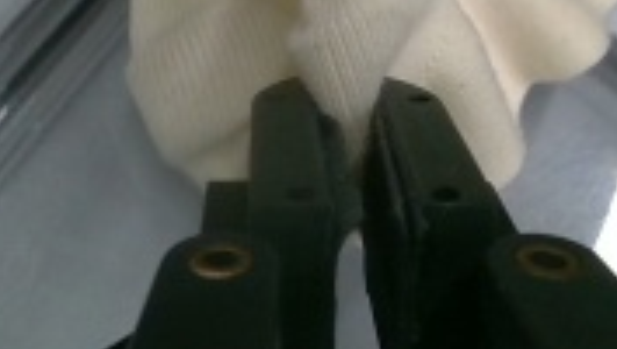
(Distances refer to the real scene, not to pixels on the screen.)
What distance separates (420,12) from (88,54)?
63 millimetres

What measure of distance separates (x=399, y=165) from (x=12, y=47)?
2.99 inches

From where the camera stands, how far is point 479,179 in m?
0.08

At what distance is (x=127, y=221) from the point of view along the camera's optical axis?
127mm

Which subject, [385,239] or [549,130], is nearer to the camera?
[385,239]

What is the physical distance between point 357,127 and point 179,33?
0.087ft

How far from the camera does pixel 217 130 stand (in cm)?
10.0

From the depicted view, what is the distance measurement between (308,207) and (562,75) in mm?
73

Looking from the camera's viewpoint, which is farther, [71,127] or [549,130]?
[549,130]

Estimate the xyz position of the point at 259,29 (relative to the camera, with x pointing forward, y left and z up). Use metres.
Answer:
(0.097, 0.006, 0.019)

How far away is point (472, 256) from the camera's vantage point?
7.5 centimetres

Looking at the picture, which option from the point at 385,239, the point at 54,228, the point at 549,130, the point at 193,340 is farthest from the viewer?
the point at 549,130

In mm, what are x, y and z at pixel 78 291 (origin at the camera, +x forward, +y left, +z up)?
(122, 37, -18)

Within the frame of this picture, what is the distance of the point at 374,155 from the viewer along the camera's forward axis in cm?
9.0

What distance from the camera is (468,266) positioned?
75 millimetres

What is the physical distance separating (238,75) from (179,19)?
0.01 meters

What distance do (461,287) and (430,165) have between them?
0.044ft

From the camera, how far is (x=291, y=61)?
9.9cm

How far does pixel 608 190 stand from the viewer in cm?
16.5

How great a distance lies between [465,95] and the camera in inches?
4.08

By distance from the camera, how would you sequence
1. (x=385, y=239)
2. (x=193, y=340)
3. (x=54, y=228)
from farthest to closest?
(x=54, y=228)
(x=385, y=239)
(x=193, y=340)

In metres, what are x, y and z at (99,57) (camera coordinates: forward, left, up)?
(0.131, 0.037, 0.021)

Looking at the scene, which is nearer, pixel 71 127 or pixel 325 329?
pixel 325 329
